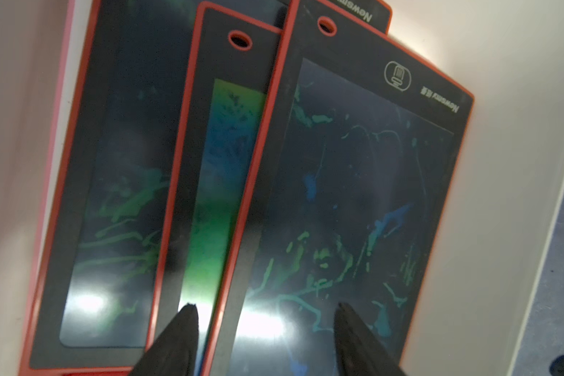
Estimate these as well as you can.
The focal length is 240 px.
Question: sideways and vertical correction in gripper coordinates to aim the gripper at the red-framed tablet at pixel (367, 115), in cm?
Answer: 5.9 cm right, 5.8 cm up

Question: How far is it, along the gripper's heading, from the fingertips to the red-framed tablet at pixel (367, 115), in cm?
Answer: 7.3 cm

